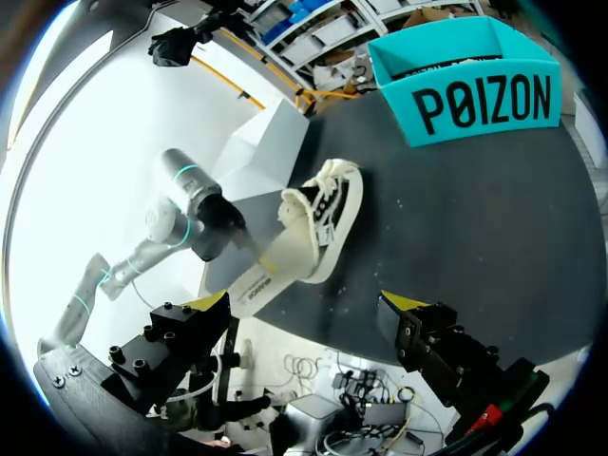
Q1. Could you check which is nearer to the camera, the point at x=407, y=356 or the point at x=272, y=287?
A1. The point at x=407, y=356.

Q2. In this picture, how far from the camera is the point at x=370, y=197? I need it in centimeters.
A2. 37.6 centimetres.

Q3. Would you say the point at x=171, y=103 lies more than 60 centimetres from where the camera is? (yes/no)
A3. Yes.

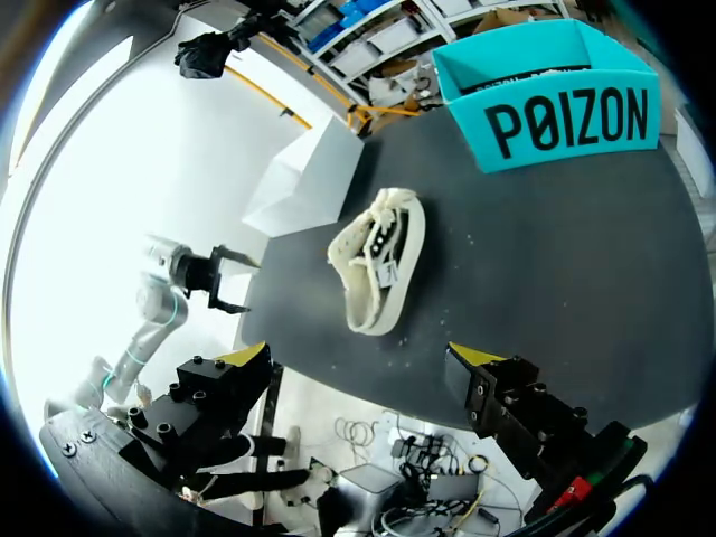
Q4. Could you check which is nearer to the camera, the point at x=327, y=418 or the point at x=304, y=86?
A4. The point at x=327, y=418.

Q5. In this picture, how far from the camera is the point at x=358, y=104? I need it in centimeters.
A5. 213.3 centimetres.

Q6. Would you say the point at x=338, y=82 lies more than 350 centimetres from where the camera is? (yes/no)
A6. No.

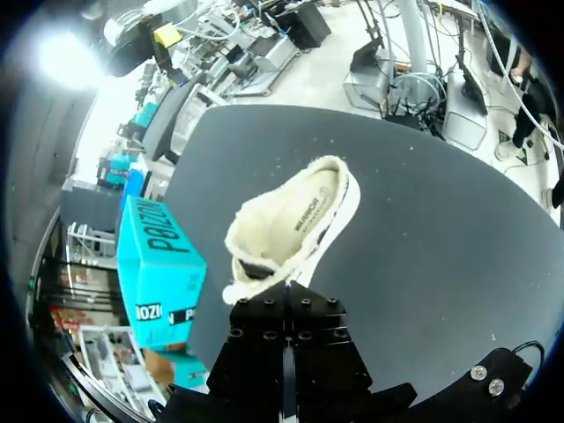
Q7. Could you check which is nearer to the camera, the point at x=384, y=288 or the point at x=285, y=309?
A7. The point at x=285, y=309.

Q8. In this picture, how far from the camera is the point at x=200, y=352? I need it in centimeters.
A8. 35.6 centimetres.

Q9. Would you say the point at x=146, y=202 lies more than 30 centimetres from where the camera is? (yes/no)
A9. Yes.

